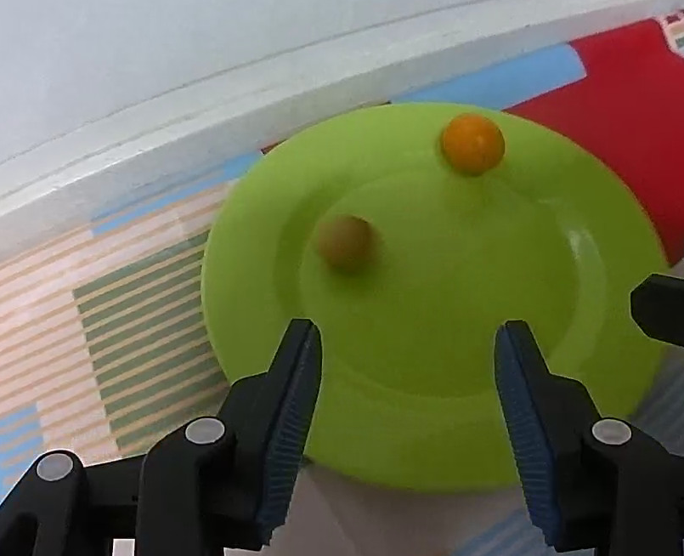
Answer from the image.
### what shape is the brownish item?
It's round, like a small ball.

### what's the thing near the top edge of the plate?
It's a small round orange object, maybe a fruit or a ball.

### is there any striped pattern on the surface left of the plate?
Yes, the surface on the left has a striped pattern.

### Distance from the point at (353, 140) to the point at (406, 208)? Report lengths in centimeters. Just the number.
5.1

